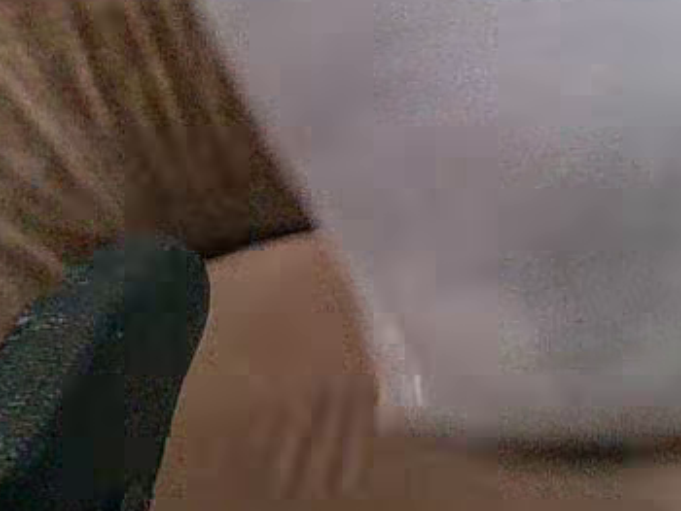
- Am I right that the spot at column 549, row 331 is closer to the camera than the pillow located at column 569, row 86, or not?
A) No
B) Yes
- A
